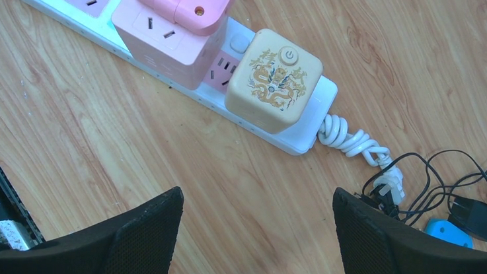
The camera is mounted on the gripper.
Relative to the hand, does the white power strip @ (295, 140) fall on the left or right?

right

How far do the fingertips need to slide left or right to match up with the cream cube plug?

0.012 m right

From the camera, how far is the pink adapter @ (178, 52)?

around 0.187 m

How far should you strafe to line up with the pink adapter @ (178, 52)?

0.054 m left

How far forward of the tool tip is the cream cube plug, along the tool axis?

around 0.094 m

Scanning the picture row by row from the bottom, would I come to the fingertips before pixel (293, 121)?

yes

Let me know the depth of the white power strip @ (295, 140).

around 0.264 m

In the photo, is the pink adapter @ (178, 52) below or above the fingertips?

above

